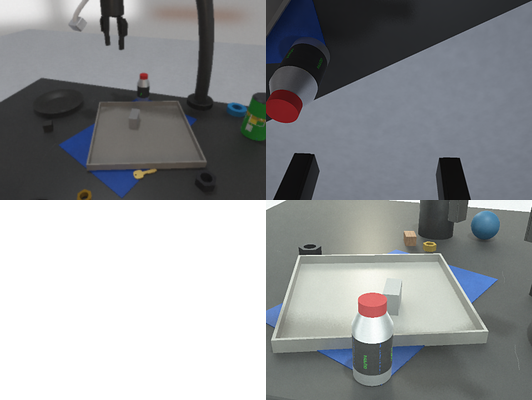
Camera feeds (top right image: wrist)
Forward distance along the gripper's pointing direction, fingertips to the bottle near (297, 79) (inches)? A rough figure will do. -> 4
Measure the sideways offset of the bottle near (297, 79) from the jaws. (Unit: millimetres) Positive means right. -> -84
